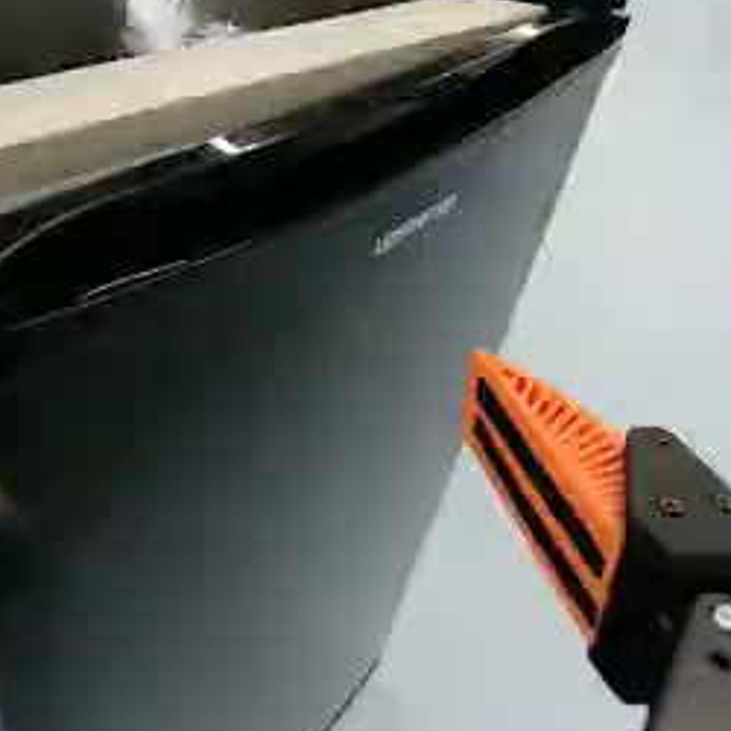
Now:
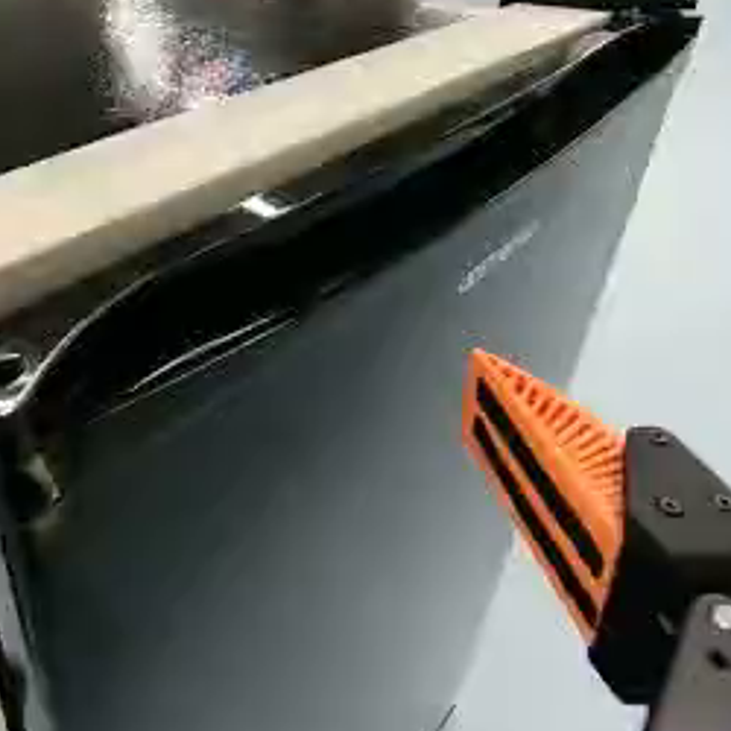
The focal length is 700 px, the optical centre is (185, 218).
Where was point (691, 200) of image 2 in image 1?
[678, 211]
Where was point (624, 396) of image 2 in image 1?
[583, 392]
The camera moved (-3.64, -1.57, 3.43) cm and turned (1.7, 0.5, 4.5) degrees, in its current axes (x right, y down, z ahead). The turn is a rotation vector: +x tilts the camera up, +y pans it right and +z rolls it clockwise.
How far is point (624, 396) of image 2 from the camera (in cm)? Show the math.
Match in image 1: (583, 392)
Lens distortion: small
Without the rotation = (583, 392) rotated by (-1.7, -0.5, -4.5) degrees = (591, 382)
Disparity in x = 591 - 624 = -33 px
Pixels from centre = 591 - 185 = 406 px
Depth = (focal length * move right - pixels from centre * move ahead) / disparity = (700 * (-3.64) - 406 * 3.43) / (-33) = (-2548 - 1392.58) / (-33) = -3940.58 / (-33) = 119.4 cm
